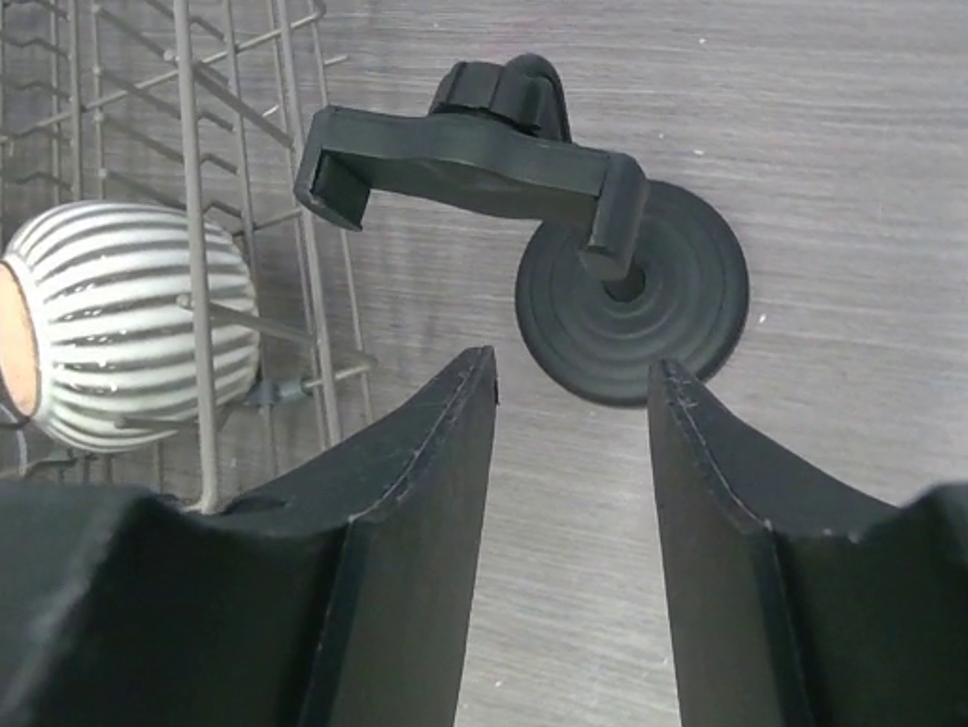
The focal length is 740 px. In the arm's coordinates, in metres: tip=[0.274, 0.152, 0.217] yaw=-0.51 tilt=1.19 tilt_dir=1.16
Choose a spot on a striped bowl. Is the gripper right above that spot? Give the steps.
Striped bowl: at (91, 325)
Where the gripper would land: (677, 455)
Error right in the image ≈ -0.190 m
Error up in the image ≈ 0.036 m
Image right, in the arm's axes = (cos(yaw), sin(yaw)) = (cos(-0.51), sin(-0.51)) = (0.873, -0.488)
Image up, in the arm's axes = (-sin(yaw), cos(yaw)) = (0.488, 0.873)
Move = error right × image right + error up × image up = -0.190 × (0.873, -0.488) + 0.036 × (0.488, 0.873) = (-0.148, 0.124) m
Goal = tip + move = (0.274, 0.152) + (-0.148, 0.124) = (0.126, 0.276) m
Length of the move = √((-0.148)² + 0.124²) = 0.193 m
Lined up (within 0.02 m)? 0.193 ≥ 0.02, so no
